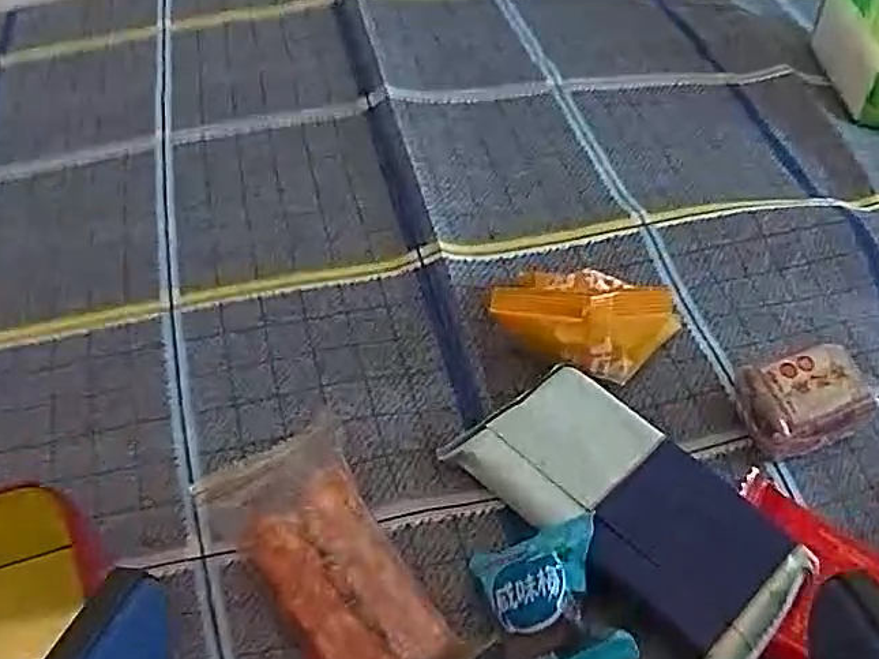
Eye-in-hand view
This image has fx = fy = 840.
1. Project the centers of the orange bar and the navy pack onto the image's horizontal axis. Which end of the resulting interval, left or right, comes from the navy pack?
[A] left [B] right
[B] right
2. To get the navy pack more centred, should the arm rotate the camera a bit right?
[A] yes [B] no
[A] yes
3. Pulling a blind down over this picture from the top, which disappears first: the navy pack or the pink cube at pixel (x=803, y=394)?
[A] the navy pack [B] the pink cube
[B] the pink cube
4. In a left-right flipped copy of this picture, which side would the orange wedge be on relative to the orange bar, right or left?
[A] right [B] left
[B] left
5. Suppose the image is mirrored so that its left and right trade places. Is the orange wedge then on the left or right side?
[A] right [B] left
[B] left
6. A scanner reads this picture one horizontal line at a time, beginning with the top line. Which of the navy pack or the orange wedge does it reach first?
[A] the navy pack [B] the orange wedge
[B] the orange wedge
